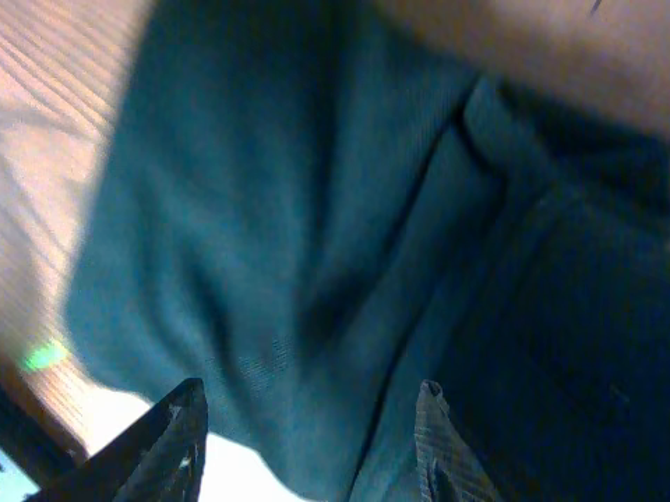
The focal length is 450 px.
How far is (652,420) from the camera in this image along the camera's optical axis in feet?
0.466

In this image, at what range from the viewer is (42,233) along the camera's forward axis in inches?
10.45

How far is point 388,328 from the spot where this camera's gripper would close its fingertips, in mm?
87

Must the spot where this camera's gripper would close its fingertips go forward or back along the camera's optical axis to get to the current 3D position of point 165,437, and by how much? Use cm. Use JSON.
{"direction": "back", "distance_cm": 2.7}

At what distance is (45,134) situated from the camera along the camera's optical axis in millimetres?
249

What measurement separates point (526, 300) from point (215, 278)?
0.126 metres

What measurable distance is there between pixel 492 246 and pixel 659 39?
0.081 metres

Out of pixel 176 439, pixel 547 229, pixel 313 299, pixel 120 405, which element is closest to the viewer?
pixel 176 439

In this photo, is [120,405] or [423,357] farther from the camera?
[120,405]

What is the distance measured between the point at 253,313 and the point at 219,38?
0.383ft

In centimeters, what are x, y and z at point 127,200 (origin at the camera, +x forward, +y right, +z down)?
(21.0, -9.8, -2.4)

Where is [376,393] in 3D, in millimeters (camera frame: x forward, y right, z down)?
(180, 16, 57)

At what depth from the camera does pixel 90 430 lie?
28.3cm

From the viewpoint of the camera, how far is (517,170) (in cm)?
15.8

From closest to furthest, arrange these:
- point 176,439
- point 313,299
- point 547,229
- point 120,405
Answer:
point 176,439 → point 547,229 → point 313,299 → point 120,405

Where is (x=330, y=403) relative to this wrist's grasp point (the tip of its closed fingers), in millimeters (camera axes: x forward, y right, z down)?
(94, 3, 29)

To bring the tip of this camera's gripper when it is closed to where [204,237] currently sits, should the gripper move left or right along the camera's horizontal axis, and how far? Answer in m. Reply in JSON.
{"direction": "left", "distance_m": 0.053}

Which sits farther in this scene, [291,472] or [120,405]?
[120,405]

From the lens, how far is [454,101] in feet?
0.523

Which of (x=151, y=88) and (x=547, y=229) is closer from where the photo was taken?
(x=547, y=229)

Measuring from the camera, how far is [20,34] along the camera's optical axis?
0.794 feet

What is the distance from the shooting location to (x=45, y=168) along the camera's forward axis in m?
0.254

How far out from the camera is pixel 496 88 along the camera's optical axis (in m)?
0.158

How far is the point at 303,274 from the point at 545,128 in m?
0.103

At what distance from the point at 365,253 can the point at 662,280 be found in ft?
0.315

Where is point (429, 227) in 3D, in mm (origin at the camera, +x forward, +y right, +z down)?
(168, 34, -8)
